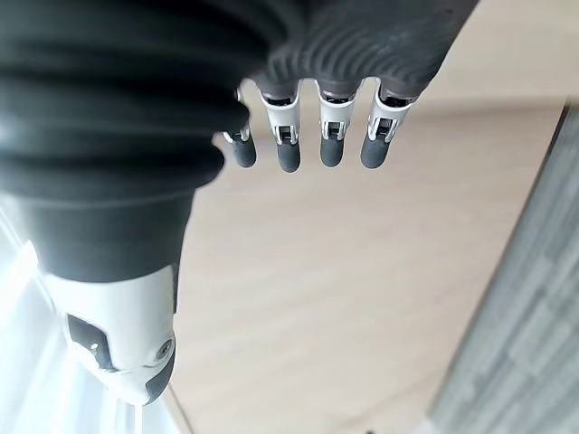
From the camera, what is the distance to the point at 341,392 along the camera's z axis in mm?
753

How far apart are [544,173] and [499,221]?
0.462 ft

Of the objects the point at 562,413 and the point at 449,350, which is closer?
the point at 562,413

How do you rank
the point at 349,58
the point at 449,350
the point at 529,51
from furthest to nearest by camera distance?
the point at 449,350
the point at 529,51
the point at 349,58

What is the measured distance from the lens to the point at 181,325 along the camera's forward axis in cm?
43.0

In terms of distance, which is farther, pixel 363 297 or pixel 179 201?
pixel 363 297

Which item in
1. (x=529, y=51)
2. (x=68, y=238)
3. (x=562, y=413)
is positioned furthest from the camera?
(x=562, y=413)

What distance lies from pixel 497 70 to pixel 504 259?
0.530 m

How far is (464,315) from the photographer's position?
0.825 m

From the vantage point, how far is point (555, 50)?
1.550 ft

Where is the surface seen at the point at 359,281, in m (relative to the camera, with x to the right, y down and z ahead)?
(0.161, 0.096, 0.548)

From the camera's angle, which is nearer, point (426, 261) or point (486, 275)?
point (426, 261)

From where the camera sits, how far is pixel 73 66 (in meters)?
0.039

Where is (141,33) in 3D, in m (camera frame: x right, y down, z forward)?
(-0.019, -0.029, 0.041)

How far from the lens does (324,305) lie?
1.774 ft

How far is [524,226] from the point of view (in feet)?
2.299

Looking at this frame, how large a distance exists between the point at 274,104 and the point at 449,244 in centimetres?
61.2

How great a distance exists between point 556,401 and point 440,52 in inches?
40.82

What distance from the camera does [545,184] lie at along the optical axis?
640 mm

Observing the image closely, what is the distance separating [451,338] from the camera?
34.24 inches

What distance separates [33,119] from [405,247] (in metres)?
0.589

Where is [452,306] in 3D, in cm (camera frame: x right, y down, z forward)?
(47.0, 19.8, 76.3)

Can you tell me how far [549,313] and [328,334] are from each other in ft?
1.828
